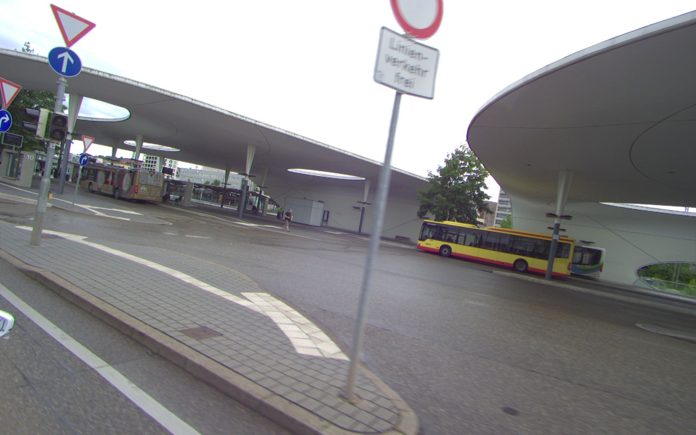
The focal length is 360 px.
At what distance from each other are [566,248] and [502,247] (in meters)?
4.72

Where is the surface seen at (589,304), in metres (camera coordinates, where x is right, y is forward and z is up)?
(9.21, 13.71, -2.84)

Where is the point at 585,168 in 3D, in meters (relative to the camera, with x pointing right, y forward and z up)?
(13.53, 20.50, 3.25)

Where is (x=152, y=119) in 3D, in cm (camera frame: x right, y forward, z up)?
(-1657, 3013, 876)

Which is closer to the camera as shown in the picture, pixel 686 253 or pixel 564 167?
pixel 564 167

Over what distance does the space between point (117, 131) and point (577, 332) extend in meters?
48.5

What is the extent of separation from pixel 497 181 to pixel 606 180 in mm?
10537

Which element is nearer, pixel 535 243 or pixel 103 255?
pixel 103 255

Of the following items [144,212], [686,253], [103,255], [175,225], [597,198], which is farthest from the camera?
[686,253]

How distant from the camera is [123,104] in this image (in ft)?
86.9

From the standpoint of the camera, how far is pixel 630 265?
36127 mm

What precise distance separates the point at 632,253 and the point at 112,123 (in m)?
56.1

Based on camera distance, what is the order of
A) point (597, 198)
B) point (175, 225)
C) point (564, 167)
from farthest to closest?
point (597, 198)
point (564, 167)
point (175, 225)

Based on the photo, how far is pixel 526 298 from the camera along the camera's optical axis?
12.3m

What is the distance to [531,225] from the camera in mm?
41074

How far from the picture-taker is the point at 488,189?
3360cm

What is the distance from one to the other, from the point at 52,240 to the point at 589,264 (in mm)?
39168

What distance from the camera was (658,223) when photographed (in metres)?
34.6

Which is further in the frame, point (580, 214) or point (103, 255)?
point (580, 214)

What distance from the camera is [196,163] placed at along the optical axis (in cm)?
6279

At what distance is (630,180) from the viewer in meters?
21.4

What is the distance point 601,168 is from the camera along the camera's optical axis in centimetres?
1998

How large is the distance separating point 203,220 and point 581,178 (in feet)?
81.9
